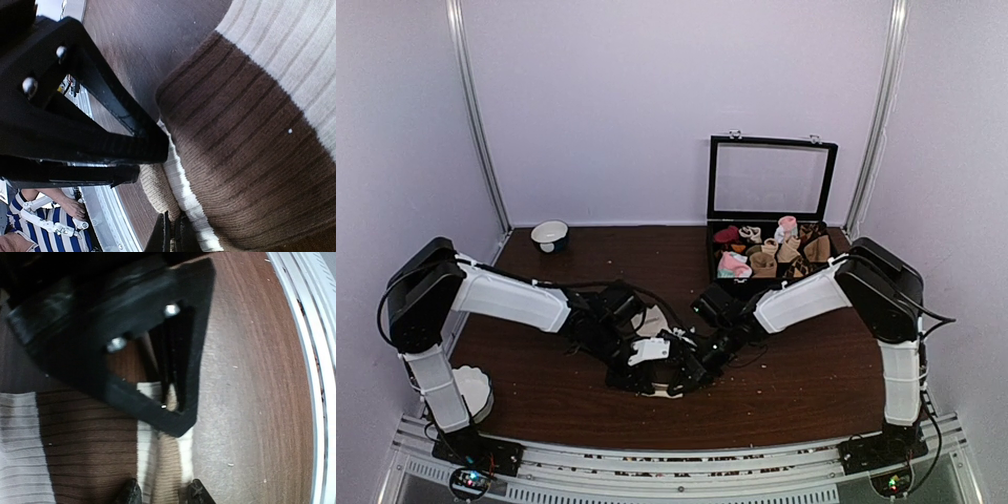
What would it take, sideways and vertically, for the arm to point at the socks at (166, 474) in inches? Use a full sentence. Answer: To center the socks at (166, 474) on the tool axis, the gripper moves 0.0 inches to the right and 0.2 inches up.
